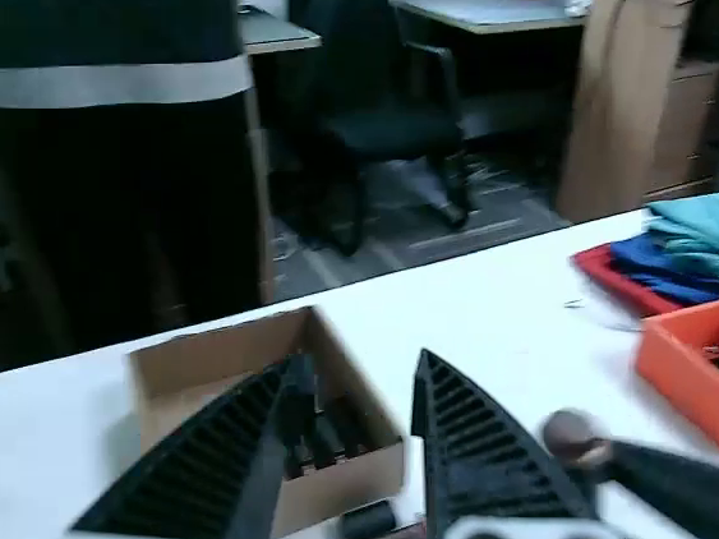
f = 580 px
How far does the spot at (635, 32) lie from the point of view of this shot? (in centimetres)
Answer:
173.1 centimetres
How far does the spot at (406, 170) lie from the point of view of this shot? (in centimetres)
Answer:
239.2 centimetres
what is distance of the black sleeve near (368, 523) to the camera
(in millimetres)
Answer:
349 millimetres
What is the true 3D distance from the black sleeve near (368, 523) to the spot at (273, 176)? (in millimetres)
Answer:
1933 millimetres
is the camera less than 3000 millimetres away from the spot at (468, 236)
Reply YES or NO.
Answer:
YES
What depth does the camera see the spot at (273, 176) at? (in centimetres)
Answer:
218.5 centimetres
